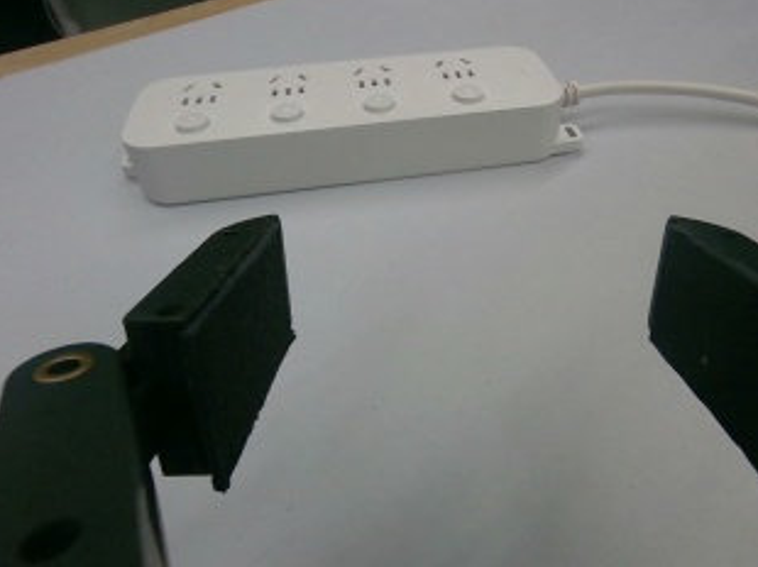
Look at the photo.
From one end to the other, the power strip located at (255, 133) is roughly 19.5 cm.
The power strip located at (255, 133) lies at roughly 23.2 cm from the camera.
In this image, the depth of the round button located at (194, 120) is roughly 23.4 cm.
